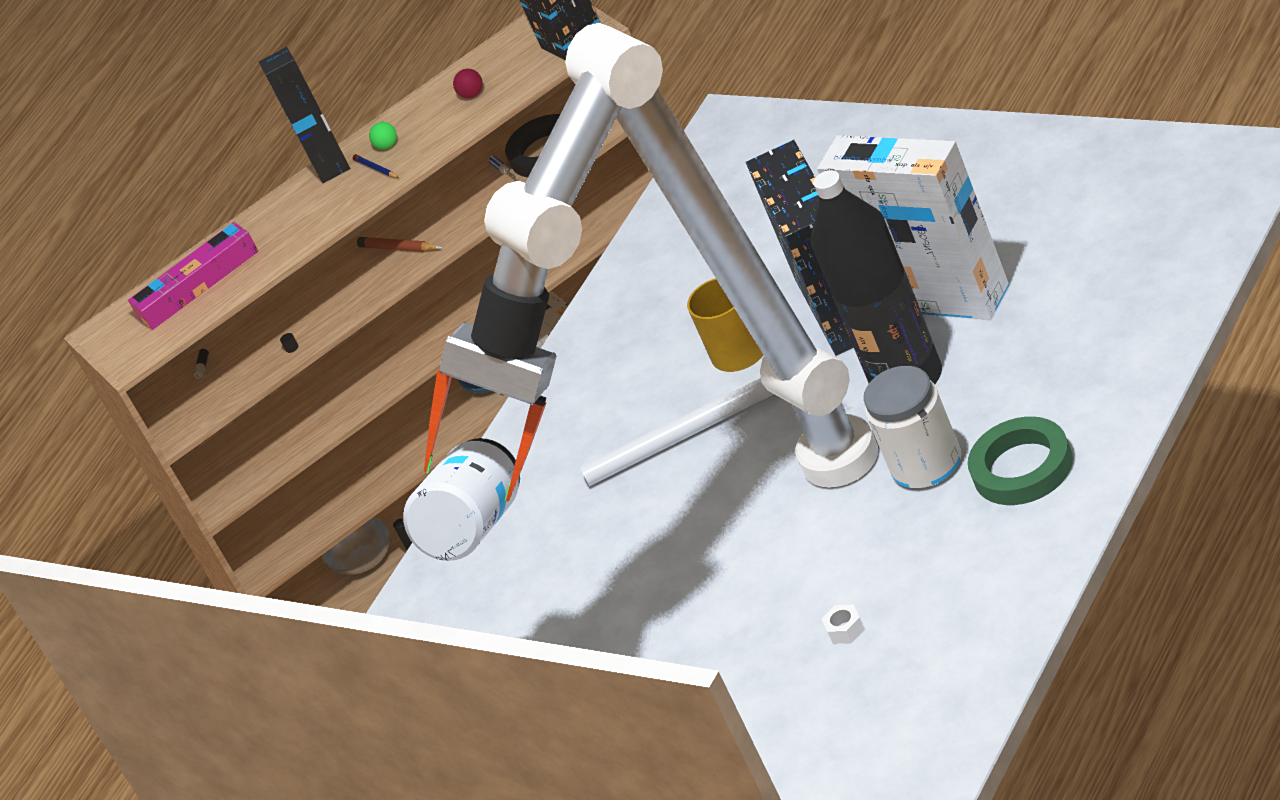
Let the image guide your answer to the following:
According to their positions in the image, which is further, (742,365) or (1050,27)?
(1050,27)

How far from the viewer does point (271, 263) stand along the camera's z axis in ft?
16.902

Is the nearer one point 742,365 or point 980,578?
point 980,578

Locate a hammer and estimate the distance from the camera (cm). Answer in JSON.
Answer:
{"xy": [675, 431], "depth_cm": 434.1}

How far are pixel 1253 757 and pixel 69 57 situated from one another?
3.219m

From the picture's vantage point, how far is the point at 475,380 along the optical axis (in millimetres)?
3821

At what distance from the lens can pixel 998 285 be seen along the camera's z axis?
14.218ft

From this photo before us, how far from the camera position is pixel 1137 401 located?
414.0 cm

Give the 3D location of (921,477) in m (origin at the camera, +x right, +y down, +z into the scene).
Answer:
(0.317, 0.087, 4.139)

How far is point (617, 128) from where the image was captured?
5.358m

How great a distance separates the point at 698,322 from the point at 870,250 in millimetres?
320

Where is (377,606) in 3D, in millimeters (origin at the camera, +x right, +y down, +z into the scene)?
(-310, 244, 4330)

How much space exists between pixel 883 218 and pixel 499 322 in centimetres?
57.2

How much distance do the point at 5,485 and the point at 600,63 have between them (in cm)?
273.7

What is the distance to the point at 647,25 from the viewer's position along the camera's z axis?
6.593 m

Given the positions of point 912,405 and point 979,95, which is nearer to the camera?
point 912,405

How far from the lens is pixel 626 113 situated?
3826 mm

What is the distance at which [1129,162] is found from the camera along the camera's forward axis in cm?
444.7

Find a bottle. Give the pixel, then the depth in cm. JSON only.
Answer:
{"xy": [869, 283], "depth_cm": 415.5}
